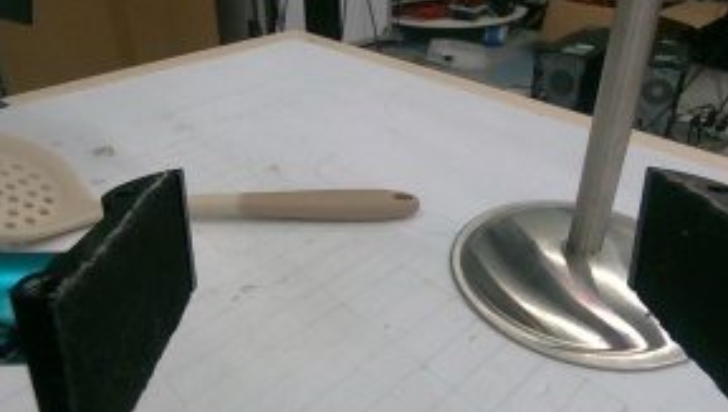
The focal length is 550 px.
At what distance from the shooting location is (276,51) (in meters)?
0.708

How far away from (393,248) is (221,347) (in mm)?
121

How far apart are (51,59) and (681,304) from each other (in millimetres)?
2006

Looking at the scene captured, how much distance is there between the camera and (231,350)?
27.7 cm

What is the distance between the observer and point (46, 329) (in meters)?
0.061

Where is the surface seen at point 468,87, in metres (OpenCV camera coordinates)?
(0.113, -0.129, 0.591)

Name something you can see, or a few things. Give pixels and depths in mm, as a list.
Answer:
- spoon (8, 188): 367 mm

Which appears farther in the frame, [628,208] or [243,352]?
[628,208]

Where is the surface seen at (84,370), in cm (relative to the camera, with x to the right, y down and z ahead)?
(-3.3, 1.9, 6.5)

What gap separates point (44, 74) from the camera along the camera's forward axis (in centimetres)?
172.8

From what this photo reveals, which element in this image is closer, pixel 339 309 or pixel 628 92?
pixel 628 92

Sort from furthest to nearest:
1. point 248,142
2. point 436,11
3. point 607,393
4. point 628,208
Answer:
1. point 436,11
2. point 248,142
3. point 628,208
4. point 607,393

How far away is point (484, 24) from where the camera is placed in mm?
2852

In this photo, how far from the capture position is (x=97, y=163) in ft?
1.470

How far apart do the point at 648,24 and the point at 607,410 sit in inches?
6.75

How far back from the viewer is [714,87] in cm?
225.3

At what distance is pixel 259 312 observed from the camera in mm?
300

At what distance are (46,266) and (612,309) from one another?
0.281 meters
